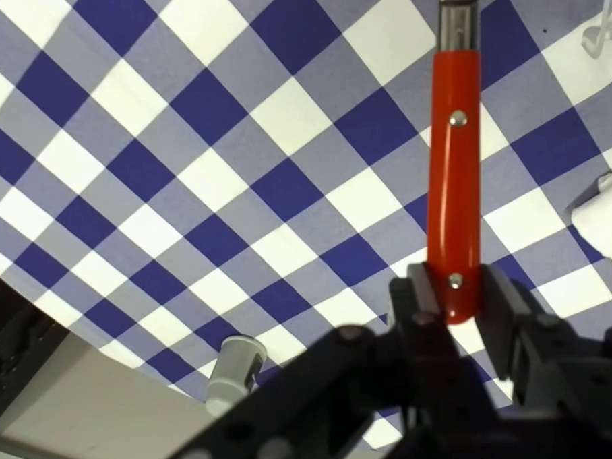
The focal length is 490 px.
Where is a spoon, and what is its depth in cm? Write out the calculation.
Pixel: (454, 168)
Edges: (429, 162), (480, 162)
Size in the image = 480 − 429 = 51 px
Physical size ≈ 1.6 cm
Depth = focal length × physical size / size in the image = 490 × 1.6 / 51 = 15.4 cm
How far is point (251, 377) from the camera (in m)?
0.475
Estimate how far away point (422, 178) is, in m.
0.353
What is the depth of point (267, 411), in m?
0.094
